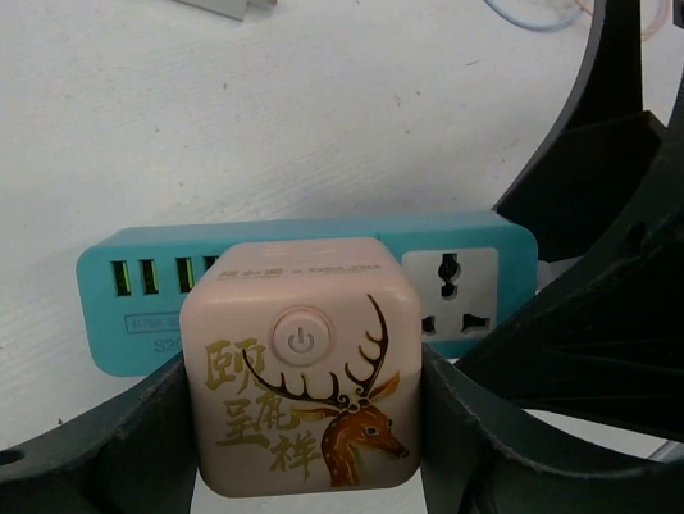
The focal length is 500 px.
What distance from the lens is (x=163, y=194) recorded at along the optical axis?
250mm

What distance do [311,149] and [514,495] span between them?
0.766 feet

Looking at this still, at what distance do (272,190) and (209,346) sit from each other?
165mm

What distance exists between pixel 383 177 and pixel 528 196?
10.2 cm

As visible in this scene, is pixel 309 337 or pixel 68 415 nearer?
pixel 309 337

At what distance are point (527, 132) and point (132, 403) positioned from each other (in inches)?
11.73

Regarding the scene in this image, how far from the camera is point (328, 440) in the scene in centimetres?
11.7

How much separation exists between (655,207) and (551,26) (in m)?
0.29

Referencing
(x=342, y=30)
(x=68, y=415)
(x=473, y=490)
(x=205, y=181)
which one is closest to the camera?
(x=473, y=490)

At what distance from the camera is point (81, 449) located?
0.251ft

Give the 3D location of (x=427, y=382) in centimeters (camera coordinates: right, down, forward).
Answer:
(2.2, 3.2, 12.6)

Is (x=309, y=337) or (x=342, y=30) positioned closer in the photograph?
(x=309, y=337)

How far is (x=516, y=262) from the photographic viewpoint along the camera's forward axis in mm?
170

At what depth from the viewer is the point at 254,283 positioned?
114 millimetres

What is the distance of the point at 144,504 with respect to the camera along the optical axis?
0.09 metres

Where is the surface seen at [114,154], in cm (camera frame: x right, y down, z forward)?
(-11.3, -5.1, 24.7)

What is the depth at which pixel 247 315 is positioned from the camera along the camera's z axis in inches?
4.37

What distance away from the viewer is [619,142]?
0.19m

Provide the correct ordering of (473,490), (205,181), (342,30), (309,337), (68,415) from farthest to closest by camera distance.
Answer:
(342,30), (205,181), (68,415), (309,337), (473,490)

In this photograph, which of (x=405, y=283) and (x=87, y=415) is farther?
(x=405, y=283)

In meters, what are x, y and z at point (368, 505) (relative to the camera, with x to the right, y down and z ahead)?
(0.013, 0.127, 0.251)

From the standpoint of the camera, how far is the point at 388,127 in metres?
0.29

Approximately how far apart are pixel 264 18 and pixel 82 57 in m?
0.10
